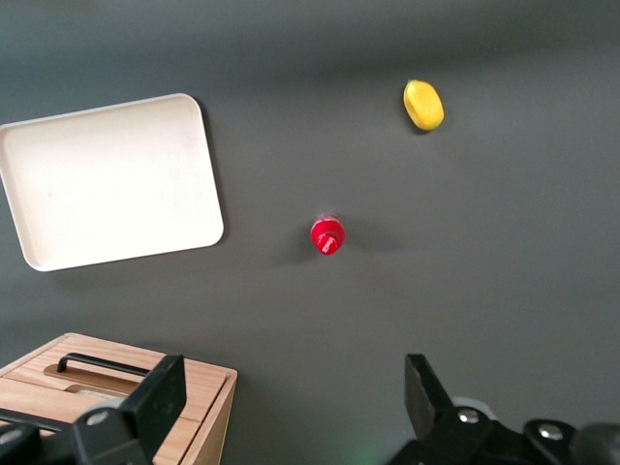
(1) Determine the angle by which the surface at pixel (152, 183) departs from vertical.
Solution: 90°
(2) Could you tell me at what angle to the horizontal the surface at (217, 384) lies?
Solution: 89°
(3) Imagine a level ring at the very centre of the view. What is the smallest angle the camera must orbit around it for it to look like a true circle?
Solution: 8°
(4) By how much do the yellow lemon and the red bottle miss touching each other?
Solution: 19.8 centimetres
